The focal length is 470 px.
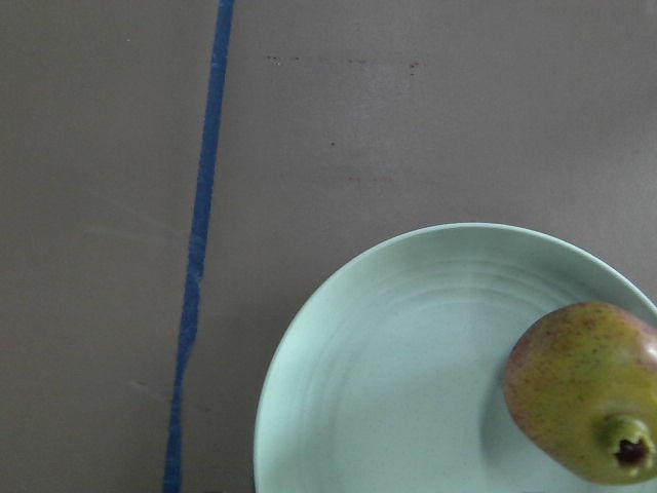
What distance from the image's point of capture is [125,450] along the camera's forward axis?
0.271m

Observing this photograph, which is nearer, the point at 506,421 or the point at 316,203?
the point at 506,421

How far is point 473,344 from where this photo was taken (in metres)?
0.259

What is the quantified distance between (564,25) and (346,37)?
14.1 cm

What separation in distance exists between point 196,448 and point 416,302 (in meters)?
0.149

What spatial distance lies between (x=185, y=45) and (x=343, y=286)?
0.205 meters

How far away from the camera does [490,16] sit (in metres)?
0.312

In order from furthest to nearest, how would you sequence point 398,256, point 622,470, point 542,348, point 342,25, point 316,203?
1. point 342,25
2. point 316,203
3. point 398,256
4. point 542,348
5. point 622,470

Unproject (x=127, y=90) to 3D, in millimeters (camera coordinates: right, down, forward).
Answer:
(-135, -103, 317)

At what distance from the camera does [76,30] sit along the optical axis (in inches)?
12.96

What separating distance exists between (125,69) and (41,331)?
0.584 ft

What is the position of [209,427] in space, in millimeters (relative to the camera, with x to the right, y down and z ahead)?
(-68, 104, 271)

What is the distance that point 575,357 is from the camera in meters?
0.206

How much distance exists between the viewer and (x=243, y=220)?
0.294m

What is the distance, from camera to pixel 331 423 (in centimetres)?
24.3

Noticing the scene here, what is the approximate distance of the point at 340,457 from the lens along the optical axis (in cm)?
24.1

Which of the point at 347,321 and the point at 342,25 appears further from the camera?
the point at 342,25

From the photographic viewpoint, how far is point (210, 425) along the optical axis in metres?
0.271

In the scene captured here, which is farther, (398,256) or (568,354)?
(398,256)

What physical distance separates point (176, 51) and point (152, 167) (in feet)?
0.273

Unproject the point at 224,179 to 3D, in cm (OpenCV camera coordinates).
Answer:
(-6.7, -4.2, 30.0)

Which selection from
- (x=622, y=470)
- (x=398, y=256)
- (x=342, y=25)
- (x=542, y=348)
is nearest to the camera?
(x=622, y=470)

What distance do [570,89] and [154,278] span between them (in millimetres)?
284
